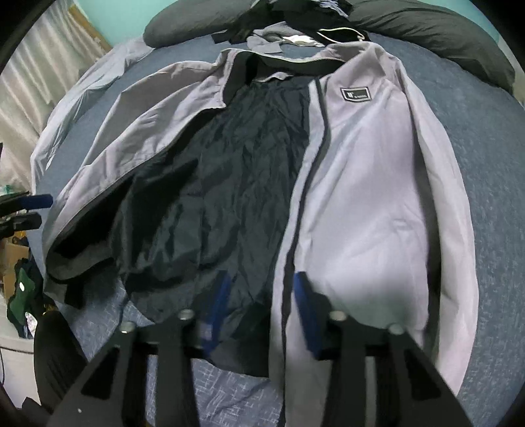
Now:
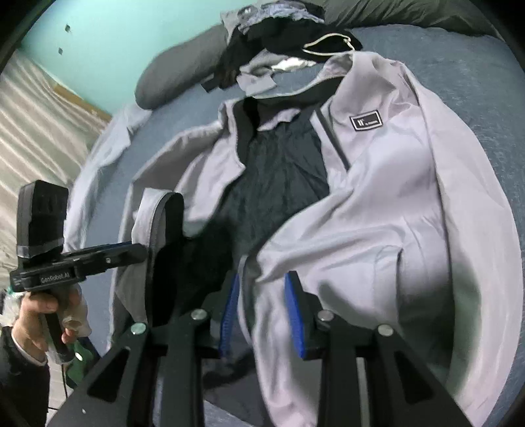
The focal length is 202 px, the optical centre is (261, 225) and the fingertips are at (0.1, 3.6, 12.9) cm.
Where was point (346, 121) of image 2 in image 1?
[337, 91]
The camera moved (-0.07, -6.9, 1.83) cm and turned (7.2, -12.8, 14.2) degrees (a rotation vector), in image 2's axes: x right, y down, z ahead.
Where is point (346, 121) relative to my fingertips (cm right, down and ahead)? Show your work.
Same point in image 1: (337, 91)
Lens distortion: too large to triangulate
Depth by eye ≈ 23.9 cm
Right of the camera ≈ 12.1 cm
Down from the camera ≈ -14.7 cm
Offset = (right, down, depth) − fingertips = (12.1, -14.7, 23.9) − (0.1, 3.6, 12.9) = (12.0, -18.3, 11.0) cm
Is that point where the fingertips would close? no
